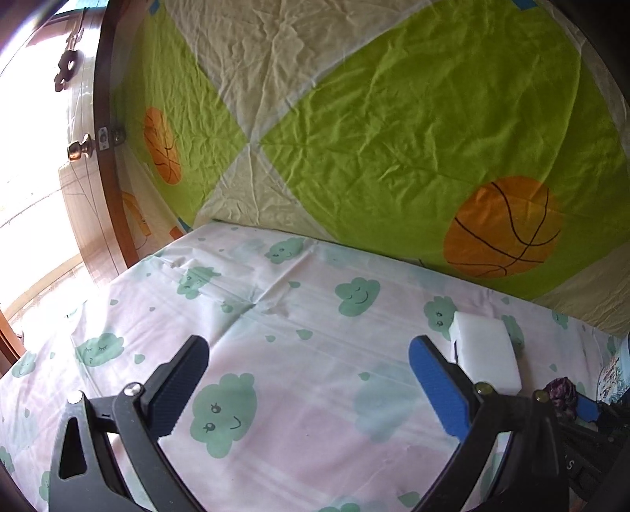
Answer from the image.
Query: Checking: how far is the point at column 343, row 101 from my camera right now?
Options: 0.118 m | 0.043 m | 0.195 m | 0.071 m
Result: 0.195 m
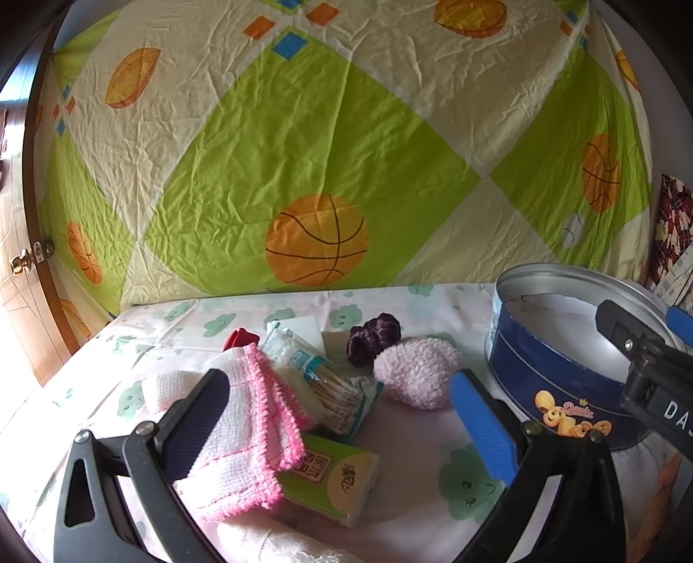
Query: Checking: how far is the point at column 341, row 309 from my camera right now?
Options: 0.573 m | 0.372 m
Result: 0.372 m
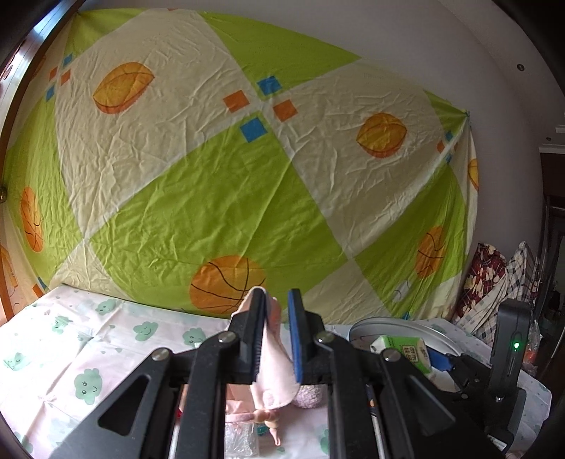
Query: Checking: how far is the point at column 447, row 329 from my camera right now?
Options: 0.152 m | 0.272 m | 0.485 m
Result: 0.485 m
